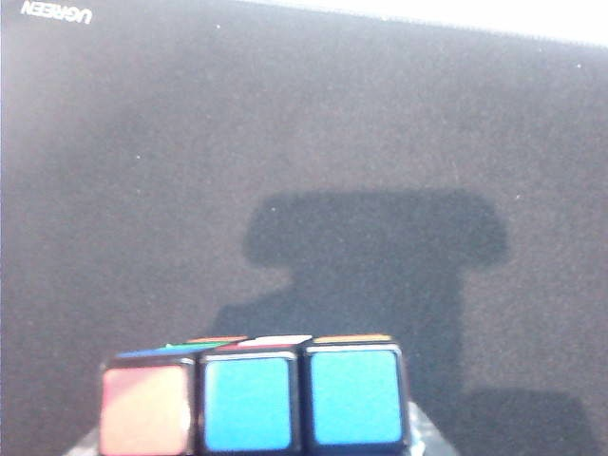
**Question:** how far up or down should you move the gripper, in its own frame, to line up on the cube at <355, 389>?
**Answer:** 13 mm up

**Question:** Where does the cube at <355, 389> sit, left or right, with respect to the gripper?
[A] left
[B] right
**Answer:** B

**Question:** Let me know the depth of the cube at <355, 389>.
[A] 82 mm
[B] 140 mm
**Answer:** A

